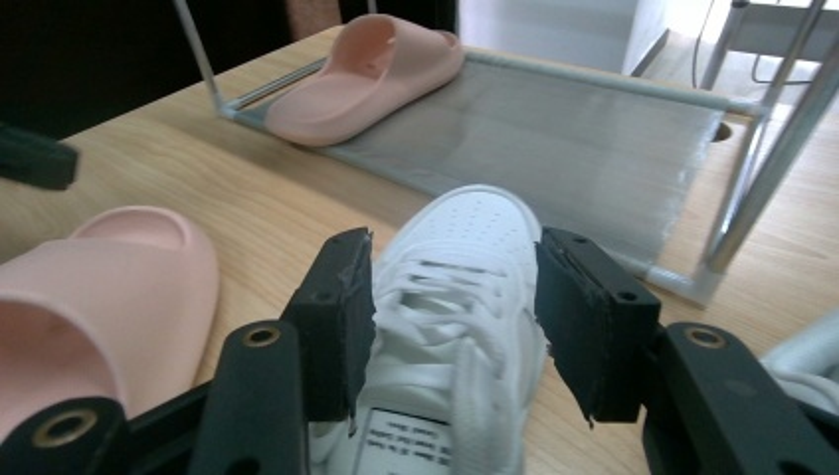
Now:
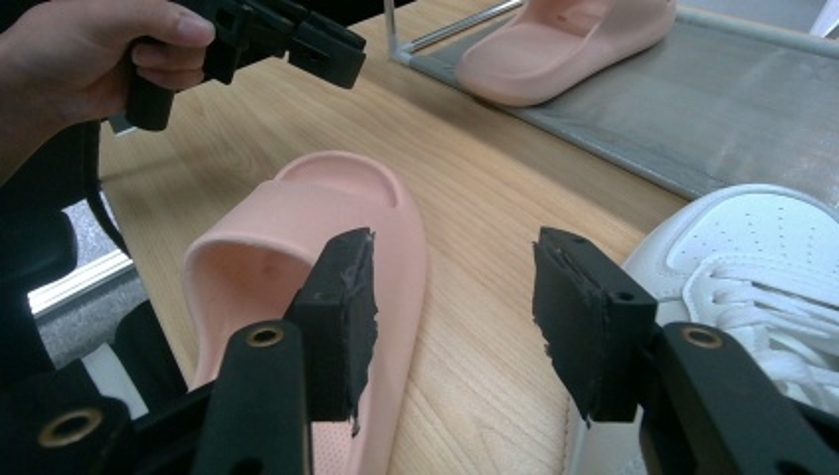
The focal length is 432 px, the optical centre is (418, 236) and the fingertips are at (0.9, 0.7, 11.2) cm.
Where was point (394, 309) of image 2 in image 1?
[166, 340]
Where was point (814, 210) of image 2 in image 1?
[503, 200]
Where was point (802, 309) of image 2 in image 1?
[448, 275]
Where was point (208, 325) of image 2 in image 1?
out of view
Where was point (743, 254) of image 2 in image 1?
[433, 241]
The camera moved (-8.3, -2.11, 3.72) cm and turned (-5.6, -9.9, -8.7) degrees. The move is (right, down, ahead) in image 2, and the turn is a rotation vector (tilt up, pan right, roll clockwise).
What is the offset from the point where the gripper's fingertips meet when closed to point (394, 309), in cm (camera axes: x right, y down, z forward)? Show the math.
Same point in image 1: (166, 340)
Lens distortion: small
Without the rotation = (166, 340) rotated by (5.6, 9.9, 8.7) degrees = (252, 260)
Disparity in x = 252 - 394 = -142 px
Pixels from centre = 252 - 418 = -166 px
Depth = (focal length * move right - pixels from centre * move ahead) / disparity = (432 * (-8.3) - (-166) * 3.72) / (-142) = (-3585.6 - (-617.52)) / (-142) = -2968.08 / (-142) = 20.9 cm
Right of the camera = (x - centre x) * depth / focal length = (394 - 418) * 20.9 / 432 = -1.2 cm
Down from the camera = (y - centre y) * depth / focal length = (309 - 236) * 20.9 / 432 = 3.5 cm
Offset = (right, down, depth) - fingertips = (-1.2, 3.5, 20.9) - (0.9, 0.7, 11.2) = (-2.1, 2.8, 9.7) cm
Between the fingers? no
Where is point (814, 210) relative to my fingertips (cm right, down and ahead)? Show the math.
Same point in image 1: (503, 200)
Lens distortion: small
Without the rotation = (503, 200) rotated by (5.6, 9.9, 8.7) degrees = (594, 174)
Disparity in x = 594 - 814 = -220 px
Pixels from centre = 594 - 418 = 176 px
Depth = (focal length * move right - pixels from centre * move ahead) / disparity = (432 * (-8.3) - 176 * 3.72) / (-220) = (-3585.6 - 654.72) / (-220) = -4240.32 / (-220) = 19.3 cm
Right of the camera ≈ 17.9 cm
Down from the camera ≈ -1.2 cm
Offset = (right, down, depth) - fingertips = (17.9, -1.2, 19.3) - (0.9, 0.7, 11.2) = (17.0, -1.9, 8.1) cm
Between the fingers? no
